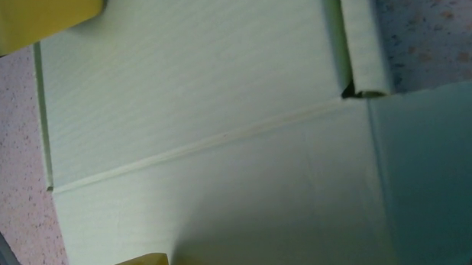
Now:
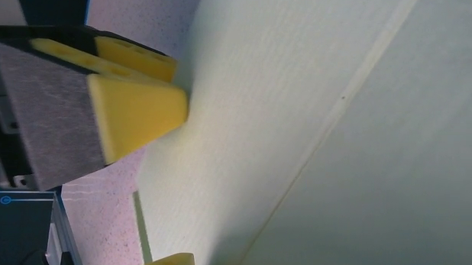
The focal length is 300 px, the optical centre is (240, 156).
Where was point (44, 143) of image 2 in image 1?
out of view
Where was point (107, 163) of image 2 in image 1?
moved
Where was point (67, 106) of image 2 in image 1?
out of view
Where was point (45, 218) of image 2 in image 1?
out of view
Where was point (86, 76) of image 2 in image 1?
out of view
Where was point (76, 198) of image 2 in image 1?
out of view
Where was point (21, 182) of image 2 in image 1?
out of view
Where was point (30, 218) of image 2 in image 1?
out of view
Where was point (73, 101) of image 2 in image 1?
out of view
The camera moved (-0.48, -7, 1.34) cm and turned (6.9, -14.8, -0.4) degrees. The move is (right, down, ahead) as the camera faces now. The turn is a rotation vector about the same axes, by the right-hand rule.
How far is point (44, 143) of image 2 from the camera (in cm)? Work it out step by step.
In image 1: out of view, so can't triangulate
Depth by eye ≈ 11.1 cm
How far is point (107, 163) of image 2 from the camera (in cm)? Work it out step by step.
In image 1: it moved, so can't triangulate
Depth by eye ≈ 11.4 cm
